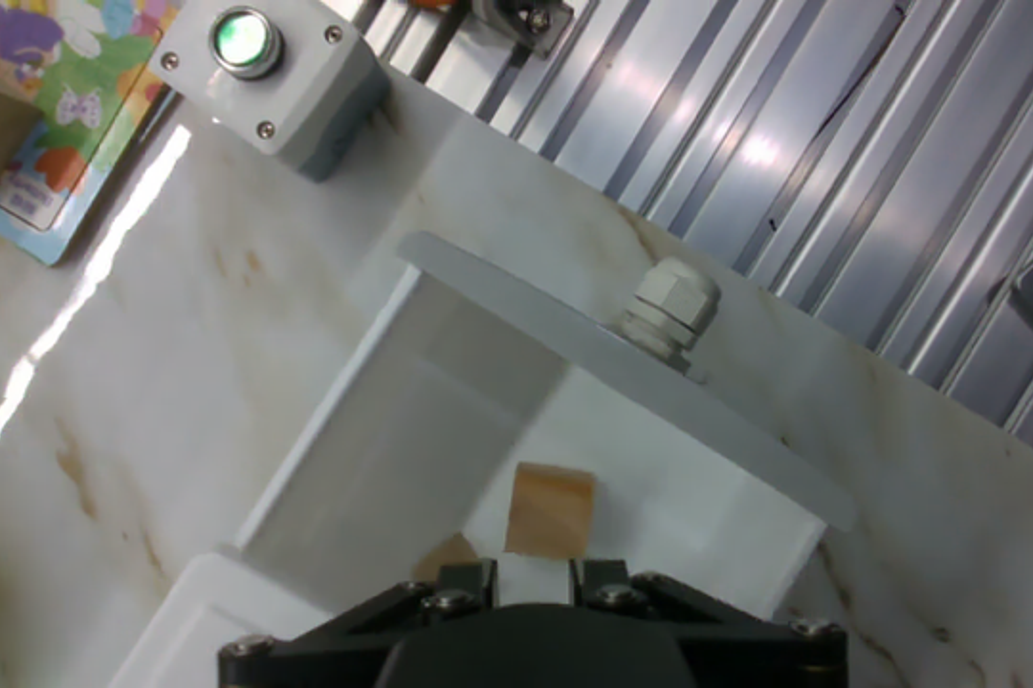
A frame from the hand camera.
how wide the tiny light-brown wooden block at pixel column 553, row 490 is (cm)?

Measured across, the tiny light-brown wooden block at pixel column 553, row 490 comes to 3.0 cm.

